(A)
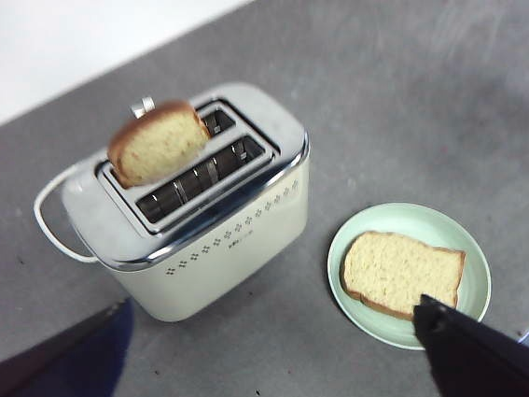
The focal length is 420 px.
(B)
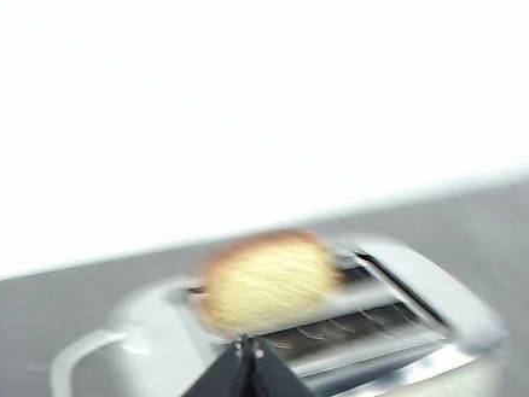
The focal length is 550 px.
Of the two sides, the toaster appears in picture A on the left.
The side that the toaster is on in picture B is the right.
